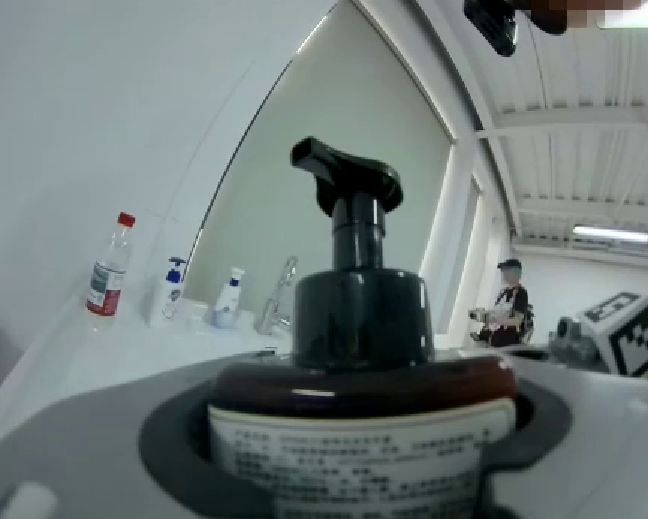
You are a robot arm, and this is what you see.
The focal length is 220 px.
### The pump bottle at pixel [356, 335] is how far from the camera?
approx. 8.2 cm

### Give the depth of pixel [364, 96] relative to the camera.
approx. 104.3 cm

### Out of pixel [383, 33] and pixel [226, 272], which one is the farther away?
pixel [383, 33]

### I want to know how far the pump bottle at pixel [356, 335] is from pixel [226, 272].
approx. 85.2 cm

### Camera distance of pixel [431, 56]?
approx. 110.7 cm

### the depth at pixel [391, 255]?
approx. 140.7 cm

